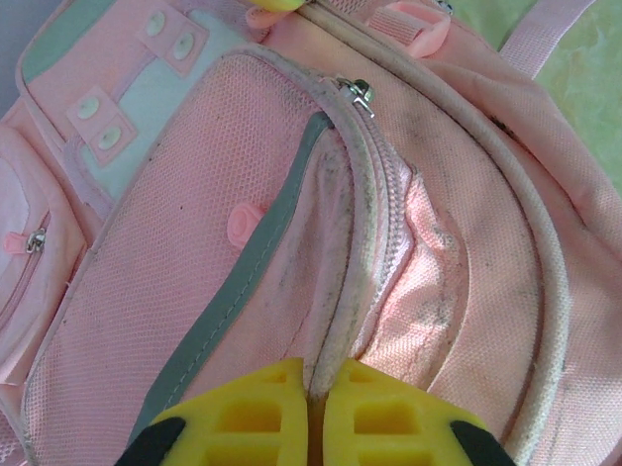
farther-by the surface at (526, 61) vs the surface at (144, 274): 2.6 in
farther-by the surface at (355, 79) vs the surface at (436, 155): 0.8 in
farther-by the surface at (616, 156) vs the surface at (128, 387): 1.8 in
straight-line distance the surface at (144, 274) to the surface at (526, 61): 9.3 in
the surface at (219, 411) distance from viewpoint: 2.7 in
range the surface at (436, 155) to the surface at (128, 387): 5.7 in
